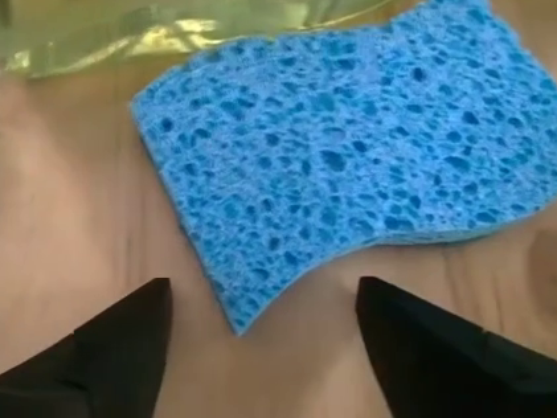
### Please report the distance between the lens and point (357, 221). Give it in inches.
4.0 inches or so.

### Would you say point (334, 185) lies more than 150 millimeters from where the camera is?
No.

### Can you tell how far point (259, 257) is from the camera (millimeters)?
Approximately 99 millimeters.

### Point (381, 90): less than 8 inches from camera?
Yes.

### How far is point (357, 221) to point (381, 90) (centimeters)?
I get 3.5 centimeters.

